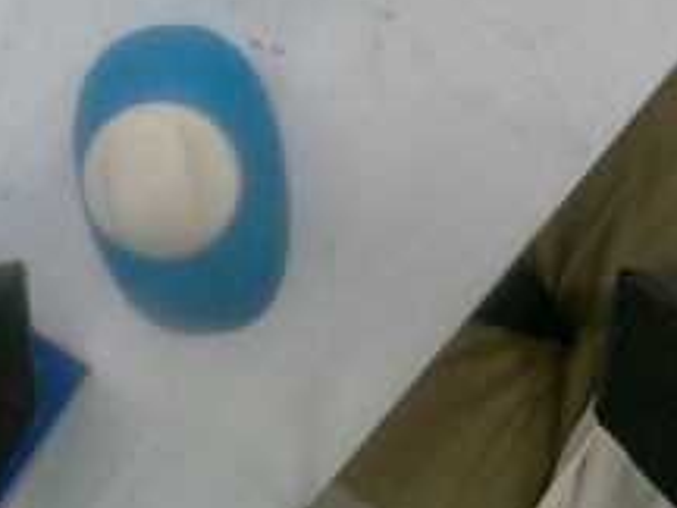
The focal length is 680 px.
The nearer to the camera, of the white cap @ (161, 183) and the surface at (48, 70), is the white cap @ (161, 183).
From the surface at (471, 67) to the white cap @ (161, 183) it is 228 millimetres.
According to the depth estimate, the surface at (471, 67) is 322 millimetres from the camera.
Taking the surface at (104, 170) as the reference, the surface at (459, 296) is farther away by 218 millimetres.
